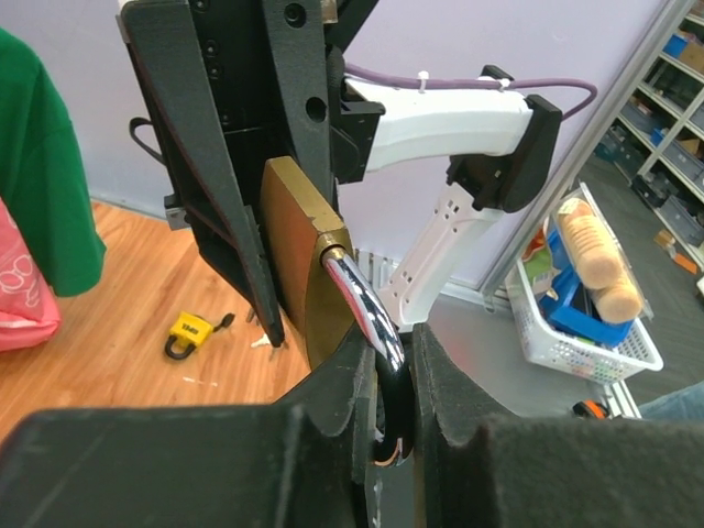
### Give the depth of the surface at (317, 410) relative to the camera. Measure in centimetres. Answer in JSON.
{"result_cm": 7.7}

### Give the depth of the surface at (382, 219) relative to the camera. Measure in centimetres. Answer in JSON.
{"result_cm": 91.1}

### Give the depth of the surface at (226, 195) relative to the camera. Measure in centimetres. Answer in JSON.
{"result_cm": 16.9}

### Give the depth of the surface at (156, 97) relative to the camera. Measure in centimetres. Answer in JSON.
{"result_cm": 16.4}

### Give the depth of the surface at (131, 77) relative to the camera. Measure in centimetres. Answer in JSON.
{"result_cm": 77.3}

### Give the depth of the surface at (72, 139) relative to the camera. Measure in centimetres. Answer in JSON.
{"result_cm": 46.0}

